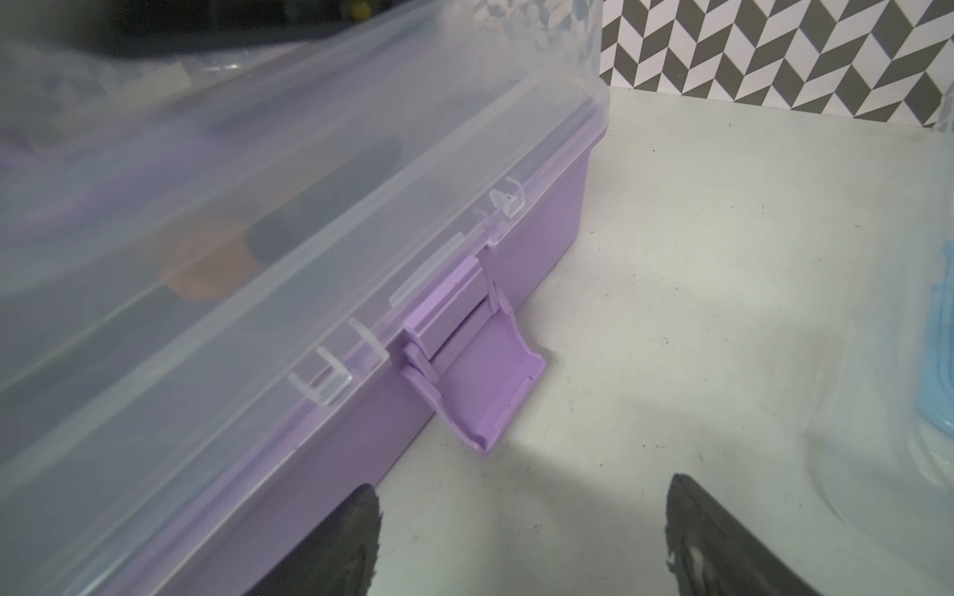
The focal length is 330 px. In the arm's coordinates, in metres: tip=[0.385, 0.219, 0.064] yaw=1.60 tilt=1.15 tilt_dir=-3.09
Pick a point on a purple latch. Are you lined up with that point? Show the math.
Purple latch: at (472, 369)
Going straight down, the gripper lands at: (503, 527)
Gap right in the picture ≈ -0.011 m
Gap up in the picture ≈ 0.047 m
Picture right, in the arm's axes = (cos(yaw), sin(yaw)) = (cos(1.60), sin(1.60)) = (-0.029, 1.000)
Picture up, in the arm's axes = (-sin(yaw), cos(yaw)) = (-1.000, -0.029)
Move = gap right × picture right + gap up × picture up = -0.011 × (-0.029, 1.000) + 0.047 × (-1.000, -0.029) = (-0.047, -0.012) m
New position = tip + move = (0.385, 0.219) + (-0.047, -0.012) = (0.338, 0.207) m
Length of the move = √((-0.047)² + (-0.012)²) = 0.049 m
Lined up (within 0.02 m)? 0.049 ≥ 0.02, so no
